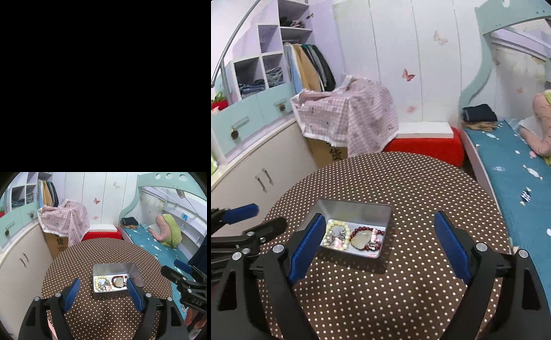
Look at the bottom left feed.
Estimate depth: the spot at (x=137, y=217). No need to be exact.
1.54 meters
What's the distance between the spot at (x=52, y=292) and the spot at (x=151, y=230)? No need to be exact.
1.75 meters
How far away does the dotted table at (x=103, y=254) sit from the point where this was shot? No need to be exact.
0.39 meters
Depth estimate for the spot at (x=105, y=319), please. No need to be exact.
0.18 meters
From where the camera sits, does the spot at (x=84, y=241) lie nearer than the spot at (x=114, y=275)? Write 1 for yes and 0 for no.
0
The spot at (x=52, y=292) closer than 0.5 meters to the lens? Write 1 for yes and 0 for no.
1
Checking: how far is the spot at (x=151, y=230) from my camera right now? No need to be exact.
1.34 meters
